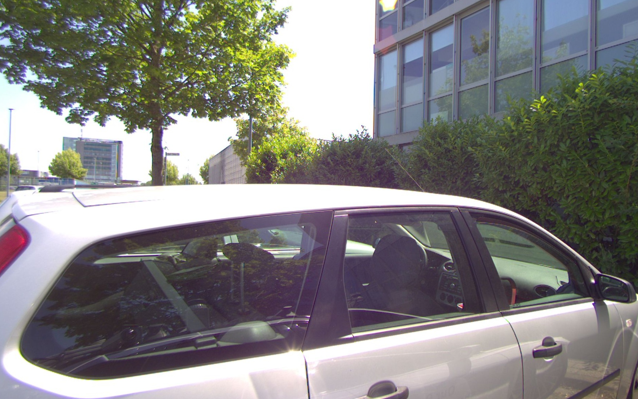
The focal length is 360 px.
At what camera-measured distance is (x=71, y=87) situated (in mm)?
8319

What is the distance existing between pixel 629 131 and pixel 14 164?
300 feet

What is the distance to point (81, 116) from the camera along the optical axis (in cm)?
1037

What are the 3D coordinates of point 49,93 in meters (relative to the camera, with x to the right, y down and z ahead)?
(-6.87, -2.60, 9.15)

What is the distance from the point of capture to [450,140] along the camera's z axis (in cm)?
717

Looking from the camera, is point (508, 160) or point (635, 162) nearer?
point (635, 162)

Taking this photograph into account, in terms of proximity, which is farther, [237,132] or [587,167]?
[237,132]

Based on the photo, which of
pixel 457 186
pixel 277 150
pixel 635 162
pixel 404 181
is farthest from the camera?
pixel 277 150

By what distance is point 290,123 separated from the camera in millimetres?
19715

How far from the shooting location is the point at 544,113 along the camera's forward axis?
4867mm

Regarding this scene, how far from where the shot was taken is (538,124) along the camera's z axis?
4927 millimetres

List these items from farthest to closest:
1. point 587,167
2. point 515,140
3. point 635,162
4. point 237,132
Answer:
point 237,132 → point 515,140 → point 587,167 → point 635,162

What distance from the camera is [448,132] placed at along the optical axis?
23.8 feet

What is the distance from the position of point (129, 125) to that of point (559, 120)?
9.26 m

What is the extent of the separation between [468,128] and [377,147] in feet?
10.3

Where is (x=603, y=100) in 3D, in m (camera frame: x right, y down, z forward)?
(3.47, -1.16, 4.30)

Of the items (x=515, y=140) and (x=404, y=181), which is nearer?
(x=515, y=140)

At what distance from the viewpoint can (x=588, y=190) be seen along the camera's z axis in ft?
14.7

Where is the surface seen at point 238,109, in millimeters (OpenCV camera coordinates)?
(-2112, -2287, 9442)

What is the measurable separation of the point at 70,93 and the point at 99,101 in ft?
2.60

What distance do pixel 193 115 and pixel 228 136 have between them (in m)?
7.54

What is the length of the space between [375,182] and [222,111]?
555cm

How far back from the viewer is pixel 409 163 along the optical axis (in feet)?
25.5
